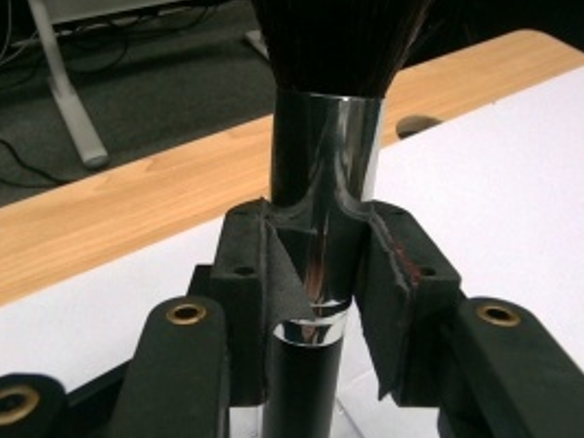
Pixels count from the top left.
1. How far is the spot at x=47, y=250 from where the picture was taken?
A. 121 centimetres
B. 240 centimetres
C. 31 centimetres
D. 61 centimetres
C
2. How far is the spot at x=99, y=272 from where the picture was taken?
A. 11 centimetres
B. 17 centimetres
C. 27 centimetres
C
3. How far is the spot at x=121, y=136 from where the picture was taken?
A. 228 centimetres
B. 87 centimetres
C. 368 centimetres
D. 141 centimetres
D
4. How far is the spot at x=436, y=228 from where the picture was taken?
A. 61 centimetres
B. 229 centimetres
C. 118 centimetres
D. 31 centimetres
D
5. How far is the spot at x=480, y=27 from where the picture was taken?
A. 119 centimetres
B. 258 centimetres
C. 176 centimetres
A
6. How far is the spot at x=14, y=362 from where the picture was taken?
A. 23 centimetres
B. 43 centimetres
A
7. Say the depth of the spot at x=504, y=215.
A. 134 centimetres
B. 66 centimetres
C. 32 centimetres
C
